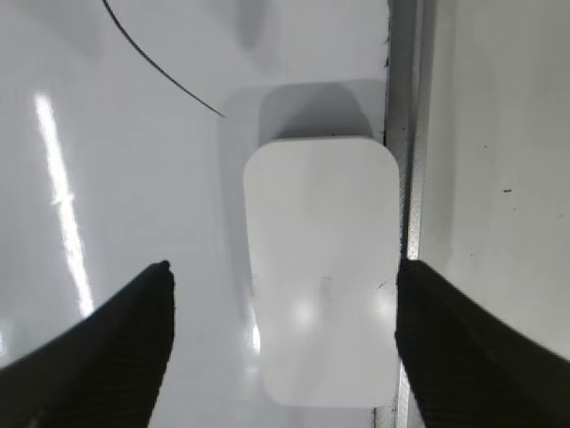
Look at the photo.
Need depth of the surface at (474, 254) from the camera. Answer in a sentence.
The z-distance from the camera to the surface at (474, 254) is 0.214 metres.

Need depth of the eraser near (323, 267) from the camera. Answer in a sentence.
The z-distance from the camera to the eraser near (323, 267) is 0.192 metres.

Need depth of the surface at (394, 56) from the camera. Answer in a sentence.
The z-distance from the camera to the surface at (394, 56) is 0.178 metres.

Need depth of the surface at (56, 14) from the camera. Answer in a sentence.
The z-distance from the camera to the surface at (56, 14) is 0.180 metres.

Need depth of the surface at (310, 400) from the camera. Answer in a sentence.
The z-distance from the camera to the surface at (310, 400) is 0.211 metres.

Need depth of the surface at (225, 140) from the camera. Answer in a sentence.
The z-distance from the camera to the surface at (225, 140) is 0.195 metres.

